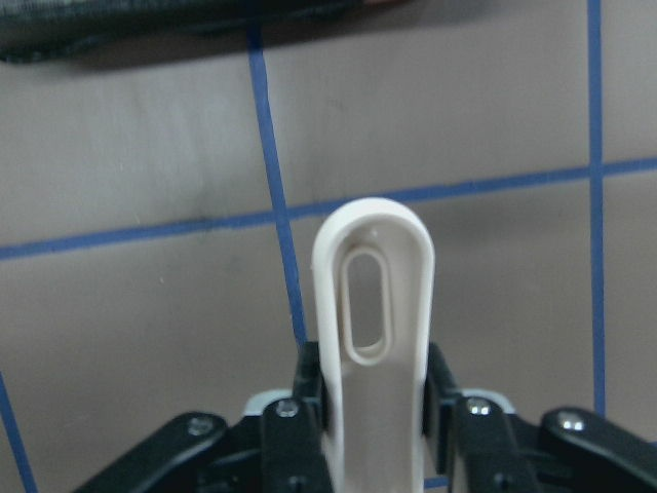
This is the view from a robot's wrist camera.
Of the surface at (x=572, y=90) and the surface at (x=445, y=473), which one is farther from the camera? surface at (x=572, y=90)
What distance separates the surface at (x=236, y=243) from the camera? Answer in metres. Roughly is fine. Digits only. 0.36
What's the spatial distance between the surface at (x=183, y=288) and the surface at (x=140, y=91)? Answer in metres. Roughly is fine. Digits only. 0.14
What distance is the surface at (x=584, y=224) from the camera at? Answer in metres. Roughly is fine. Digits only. 0.37
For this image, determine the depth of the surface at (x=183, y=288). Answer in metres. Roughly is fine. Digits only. 0.36
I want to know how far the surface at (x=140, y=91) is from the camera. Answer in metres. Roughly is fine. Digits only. 0.33
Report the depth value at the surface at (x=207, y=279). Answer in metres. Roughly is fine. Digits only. 0.36
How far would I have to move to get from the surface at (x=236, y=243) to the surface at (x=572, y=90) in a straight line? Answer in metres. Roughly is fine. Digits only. 0.27
